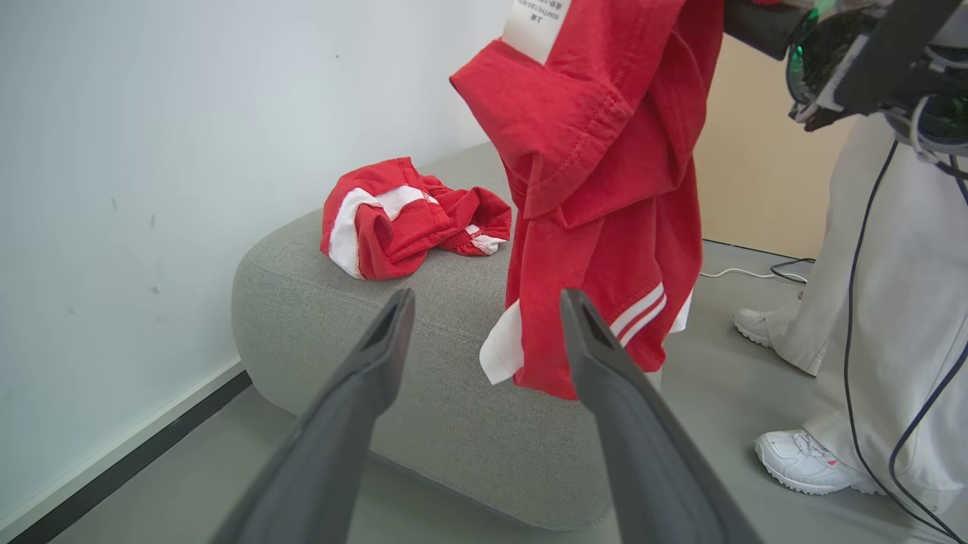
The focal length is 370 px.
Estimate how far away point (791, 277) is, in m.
1.242
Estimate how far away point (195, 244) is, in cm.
53.2
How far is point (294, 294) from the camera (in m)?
0.432
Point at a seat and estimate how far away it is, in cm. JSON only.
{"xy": [339, 333], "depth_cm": 41.5}
